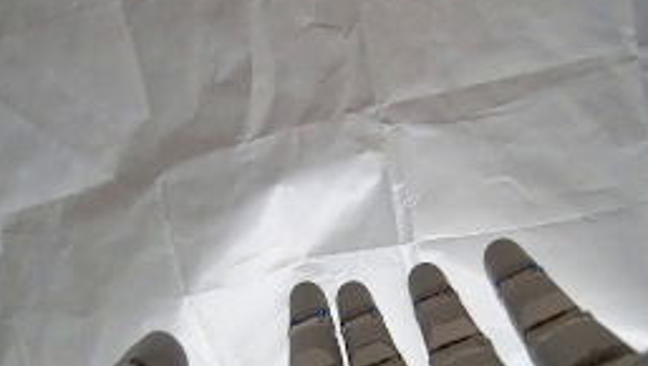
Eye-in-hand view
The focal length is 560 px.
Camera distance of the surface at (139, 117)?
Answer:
The depth is 58.9 centimetres.
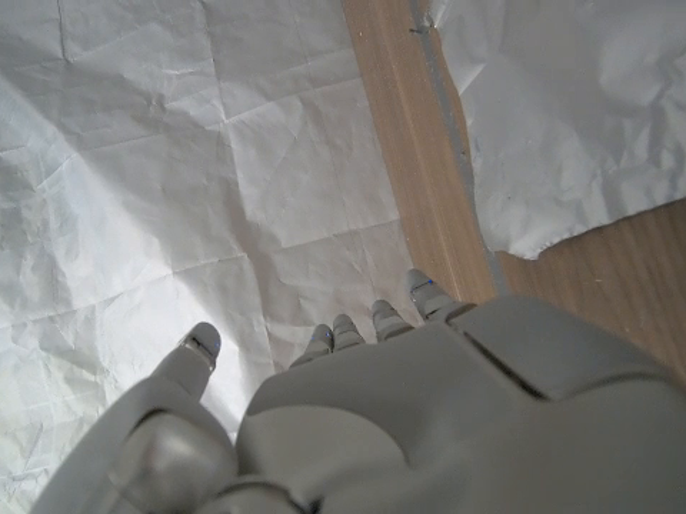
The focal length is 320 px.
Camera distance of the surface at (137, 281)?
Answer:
The depth is 47.3 centimetres.
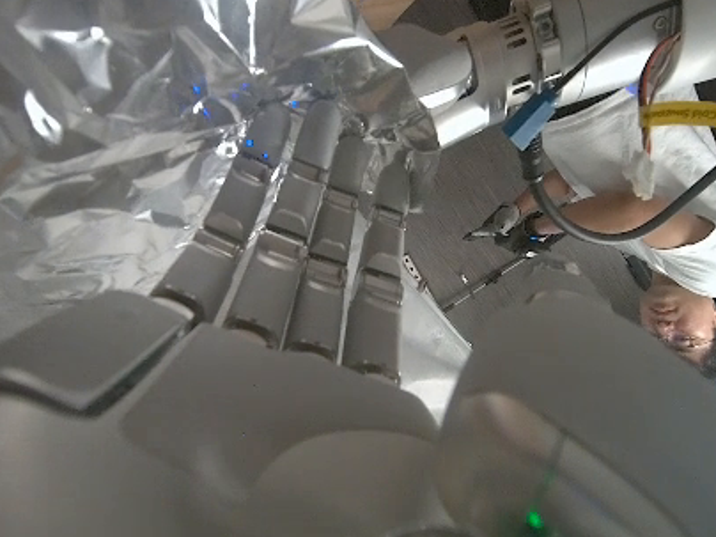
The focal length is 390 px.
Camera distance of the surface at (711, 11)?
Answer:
The depth is 17.4 centimetres.
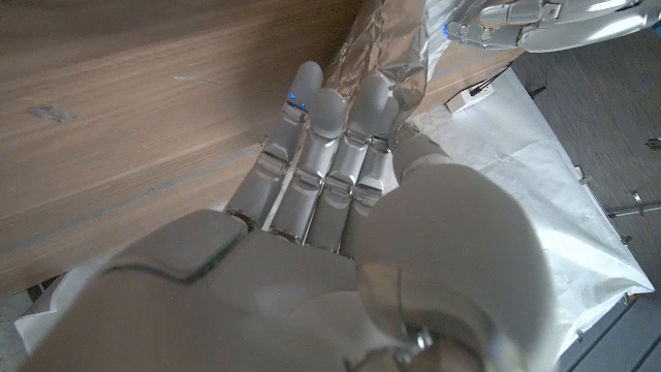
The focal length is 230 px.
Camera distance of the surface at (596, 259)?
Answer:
The depth is 75.0 centimetres.
